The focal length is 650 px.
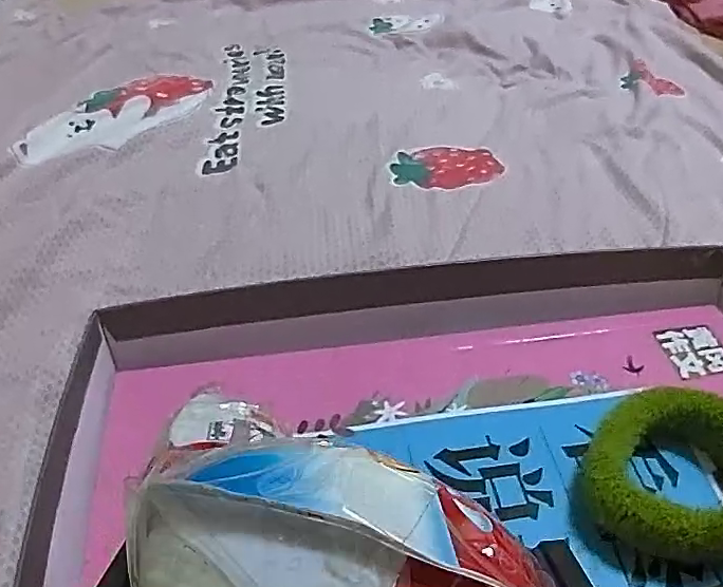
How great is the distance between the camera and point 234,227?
360 millimetres

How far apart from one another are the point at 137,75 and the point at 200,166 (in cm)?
21.0

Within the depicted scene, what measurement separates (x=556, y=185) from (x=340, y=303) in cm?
19.5

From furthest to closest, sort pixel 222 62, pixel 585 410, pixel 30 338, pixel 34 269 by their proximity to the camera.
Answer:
pixel 222 62, pixel 34 269, pixel 30 338, pixel 585 410

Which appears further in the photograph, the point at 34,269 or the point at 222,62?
the point at 222,62

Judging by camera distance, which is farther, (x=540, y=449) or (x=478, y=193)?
(x=478, y=193)

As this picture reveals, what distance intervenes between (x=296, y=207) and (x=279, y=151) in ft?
0.233

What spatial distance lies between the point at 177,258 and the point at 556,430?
0.212 m

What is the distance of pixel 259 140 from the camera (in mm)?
439

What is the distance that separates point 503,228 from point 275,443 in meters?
0.285

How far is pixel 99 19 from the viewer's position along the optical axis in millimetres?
740

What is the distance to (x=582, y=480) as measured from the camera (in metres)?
0.199

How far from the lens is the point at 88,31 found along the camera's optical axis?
70.1cm

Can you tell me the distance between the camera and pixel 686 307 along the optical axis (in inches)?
11.36

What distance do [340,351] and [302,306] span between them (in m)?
0.025

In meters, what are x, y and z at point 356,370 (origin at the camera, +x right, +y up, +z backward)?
(-0.002, -0.031, -0.265)

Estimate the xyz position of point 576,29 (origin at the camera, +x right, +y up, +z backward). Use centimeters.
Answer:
(23.8, 30.3, -66.4)

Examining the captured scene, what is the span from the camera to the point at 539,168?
0.418 meters

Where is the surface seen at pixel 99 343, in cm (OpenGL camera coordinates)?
(-11.0, -1.9, -25.9)

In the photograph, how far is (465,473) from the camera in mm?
218

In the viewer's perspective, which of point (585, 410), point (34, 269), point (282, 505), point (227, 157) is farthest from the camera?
point (227, 157)

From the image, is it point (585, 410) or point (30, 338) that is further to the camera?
point (30, 338)

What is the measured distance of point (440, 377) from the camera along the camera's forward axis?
25.9 cm
